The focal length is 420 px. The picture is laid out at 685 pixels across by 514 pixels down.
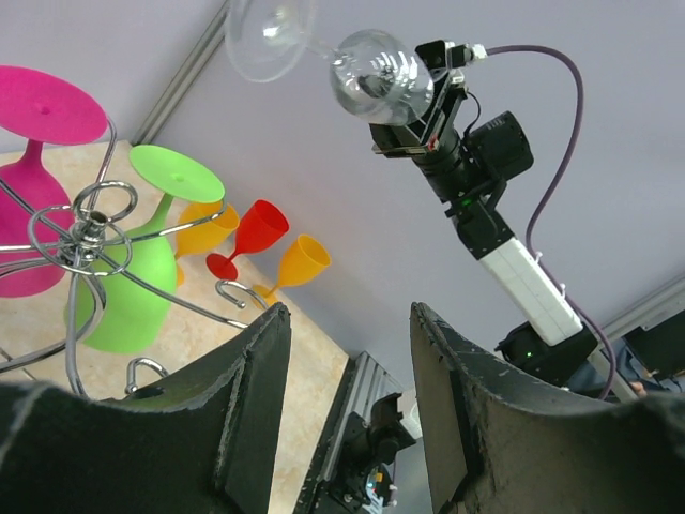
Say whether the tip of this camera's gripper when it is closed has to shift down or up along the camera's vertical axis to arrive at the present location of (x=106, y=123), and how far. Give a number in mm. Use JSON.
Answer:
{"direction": "up", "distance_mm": 115}

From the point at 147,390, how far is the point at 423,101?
370 millimetres

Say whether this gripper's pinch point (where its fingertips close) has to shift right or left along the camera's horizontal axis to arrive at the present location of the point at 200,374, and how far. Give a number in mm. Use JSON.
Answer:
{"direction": "left", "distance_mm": 31}

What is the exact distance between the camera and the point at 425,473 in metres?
0.909

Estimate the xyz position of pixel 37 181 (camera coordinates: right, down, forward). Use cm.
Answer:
(-22.9, -5.6, 30.5)

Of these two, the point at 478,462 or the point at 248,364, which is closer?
the point at 478,462

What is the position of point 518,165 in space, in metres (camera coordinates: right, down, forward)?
(0.198, -0.107, 0.483)

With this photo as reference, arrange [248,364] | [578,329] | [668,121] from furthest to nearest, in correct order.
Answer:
[668,121]
[578,329]
[248,364]

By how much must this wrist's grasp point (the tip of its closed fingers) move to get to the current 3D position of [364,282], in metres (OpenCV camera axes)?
(0.038, 0.038, 0.835)

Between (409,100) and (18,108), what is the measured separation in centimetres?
28.9

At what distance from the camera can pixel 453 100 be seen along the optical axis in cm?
43.9

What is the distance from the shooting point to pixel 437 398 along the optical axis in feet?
0.325

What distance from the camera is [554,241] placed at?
0.856m

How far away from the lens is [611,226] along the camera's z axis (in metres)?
0.821

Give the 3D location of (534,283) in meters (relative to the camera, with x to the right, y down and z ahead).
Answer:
(0.240, 0.033, 0.534)

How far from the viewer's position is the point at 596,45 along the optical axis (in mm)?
723

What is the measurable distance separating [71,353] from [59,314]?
440 millimetres

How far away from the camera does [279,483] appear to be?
62.4cm

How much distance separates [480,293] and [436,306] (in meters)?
0.103

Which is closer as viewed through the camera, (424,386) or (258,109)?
(424,386)

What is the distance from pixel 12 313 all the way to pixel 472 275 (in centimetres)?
80.4

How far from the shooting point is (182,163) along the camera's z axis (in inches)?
13.56

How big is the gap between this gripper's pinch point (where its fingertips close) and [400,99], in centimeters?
26.7

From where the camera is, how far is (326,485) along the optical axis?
677 millimetres

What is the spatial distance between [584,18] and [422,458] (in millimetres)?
926

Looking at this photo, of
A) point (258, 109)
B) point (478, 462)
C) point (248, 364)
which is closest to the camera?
point (478, 462)

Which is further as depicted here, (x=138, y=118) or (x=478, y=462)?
(x=138, y=118)
